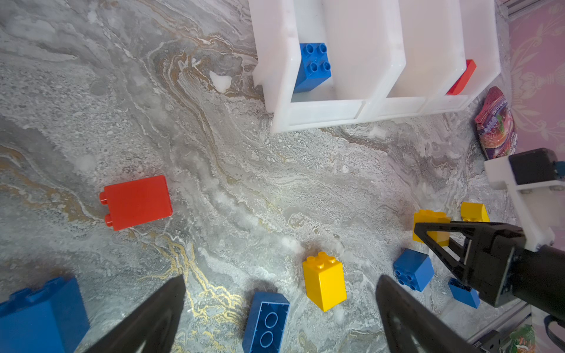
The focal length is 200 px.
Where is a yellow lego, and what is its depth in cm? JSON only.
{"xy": [324, 278], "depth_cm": 20.5}
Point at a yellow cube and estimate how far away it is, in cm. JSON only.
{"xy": [473, 211], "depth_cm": 36.8}
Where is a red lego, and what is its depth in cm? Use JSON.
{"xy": [138, 200], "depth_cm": 15.2}
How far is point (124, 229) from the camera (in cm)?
16.0
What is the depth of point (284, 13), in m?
0.139
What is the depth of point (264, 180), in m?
0.213
